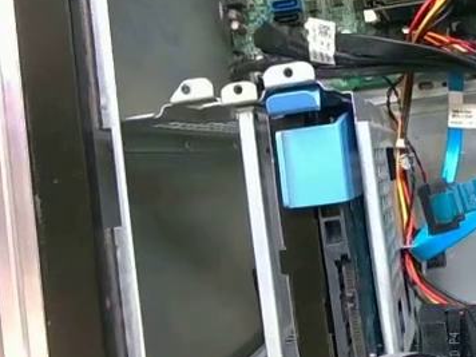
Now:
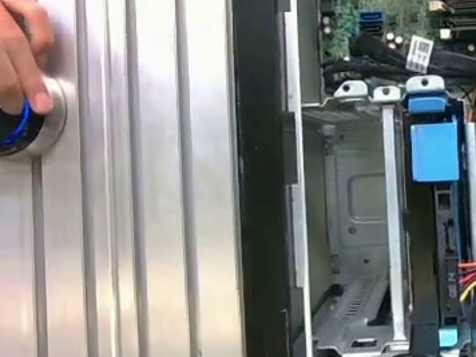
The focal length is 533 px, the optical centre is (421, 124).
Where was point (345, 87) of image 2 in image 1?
[186, 89]
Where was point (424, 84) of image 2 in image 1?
[288, 76]
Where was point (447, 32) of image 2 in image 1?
[372, 13]
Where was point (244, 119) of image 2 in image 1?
[37, 144]
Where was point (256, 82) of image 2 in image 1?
[50, 92]
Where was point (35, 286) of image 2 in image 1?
out of view
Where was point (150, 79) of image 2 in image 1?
hidden
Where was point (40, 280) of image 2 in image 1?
out of view
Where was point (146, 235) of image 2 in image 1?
hidden
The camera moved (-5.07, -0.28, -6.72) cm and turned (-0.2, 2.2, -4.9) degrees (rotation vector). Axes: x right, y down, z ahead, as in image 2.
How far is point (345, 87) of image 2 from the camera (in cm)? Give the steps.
Same point in image 1: (186, 89)
Lens distortion: small
With the camera's turn undone = (186, 89) rotated by (0.2, -2.2, 4.9) degrees = (165, 65)
Parallax in x = 165 - 345 = -180 px
Pixels from centre = 165 - 421 = -256 px
Depth = (focal length · move right - pixels from centre · move ahead) / parallax = (533 · (-5.07) - (-256) · (-6.72)) / (-180) = (-2702.31 - 1720.32) / (-180) = -4422.63 / (-180) = 24.6 cm
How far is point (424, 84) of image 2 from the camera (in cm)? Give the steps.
Same point in image 1: (288, 76)
Lens distortion: small
With the camera's turn undone = (288, 76) rotated by (0.2, -2.2, 4.9) degrees = (271, 61)
Parallax in x = 271 - 424 = -153 px
Pixels from centre = 271 - 421 = -150 px
Depth = (focal length · move right - pixels from centre · move ahead) / parallax = (533 · (-5.07) - (-150) · (-6.72)) / (-153) = (-2702.31 - 1008) / (-153) = -3710.31 / (-153) = 24.3 cm
